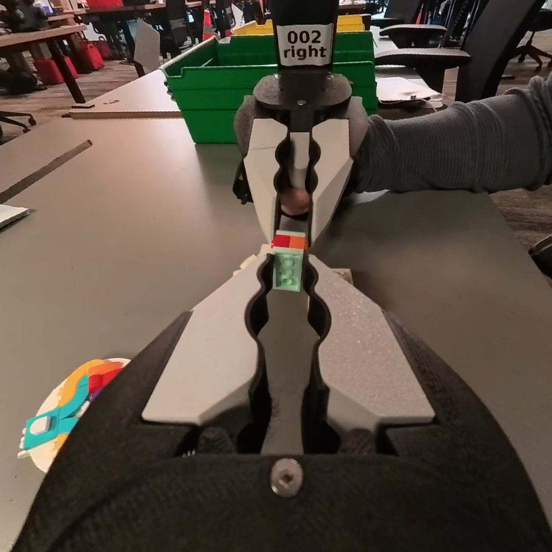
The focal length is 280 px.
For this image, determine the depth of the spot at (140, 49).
139.3 inches

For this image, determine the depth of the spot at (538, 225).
51.3 inches

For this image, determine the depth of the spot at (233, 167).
15.9 inches

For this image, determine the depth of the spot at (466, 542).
1.6 inches

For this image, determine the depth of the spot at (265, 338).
7.9 inches

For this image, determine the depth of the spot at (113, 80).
170.7 inches

